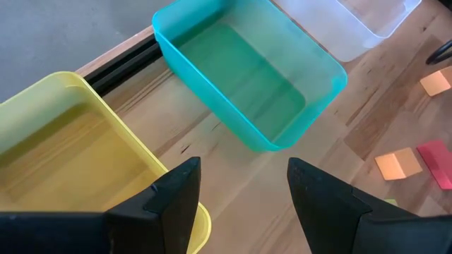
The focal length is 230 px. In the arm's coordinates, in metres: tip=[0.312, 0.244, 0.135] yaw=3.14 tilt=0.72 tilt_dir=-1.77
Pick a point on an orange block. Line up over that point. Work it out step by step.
Orange block: at (397, 163)
Going straight down, the gripper lands at: (215, 193)
Gap right in the image ≈ 0.213 m
Gap up in the image ≈ 0.033 m
Image right, in the arm's axes = (cos(yaw), sin(yaw)) = (cos(3.14), sin(3.14)) = (-1.000, 0.002)
Image up, in the arm's axes = (-sin(yaw), cos(yaw)) = (-0.002, -1.000)
Move = gap right · image right + gap up · image up = 0.213 · (-1.000, 0.002) + 0.033 · (-0.002, -1.000) = (-0.213, -0.033) m
Goal = tip + move = (0.312, 0.244) + (-0.213, -0.033) = (0.099, 0.211) m
Distance to move = √((-0.213)² + (-0.033)²) = 0.216 m
Lined up before the move (within 0.02 m)? 0.216 ≥ 0.02, so no
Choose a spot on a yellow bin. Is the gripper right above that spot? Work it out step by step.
Yellow bin: at (78, 163)
Going straight down, the gripper lands at: (215, 193)
Gap right in the image ≈ -0.140 m
Gap up in the image ≈ 0.028 m
Image right, in the arm's axes = (cos(yaw), sin(yaw)) = (cos(3.14), sin(3.14)) = (-1.000, 0.002)
Image up, in the arm's axes = (-sin(yaw), cos(yaw)) = (-0.002, -1.000)
Move = gap right · image right + gap up · image up = -0.140 · (-1.000, 0.002) + 0.028 · (-0.002, -1.000) = (0.140, -0.028) m
Goal = tip + move = (0.312, 0.244) + (0.140, -0.028) = (0.452, 0.216) m
Distance to move = √(0.140² + (-0.028)²) = 0.143 m
Lined up (within 0.02 m)? 0.143 ≥ 0.02, so no
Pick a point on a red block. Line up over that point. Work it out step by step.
Red block: at (435, 154)
Going straight down, the gripper lands at: (215, 193)
Gap right in the image ≈ 0.290 m
Gap up in the image ≈ 0.050 m
Image right, in the arm's axes = (cos(yaw), sin(yaw)) = (cos(3.14), sin(3.14)) = (-1.000, 0.002)
Image up, in the arm's axes = (-sin(yaw), cos(yaw)) = (-0.002, -1.000)
Move = gap right · image right + gap up · image up = 0.290 · (-1.000, 0.002) + 0.050 · (-0.002, -1.000) = (-0.290, -0.049) m
Goal = tip + move = (0.312, 0.244) + (-0.290, -0.049) = (0.022, 0.195) m
Distance to move = √((-0.290)² + (-0.049)²) = 0.294 m
Lined up before the move (within 0.02 m)? 0.294 ≥ 0.02, so no
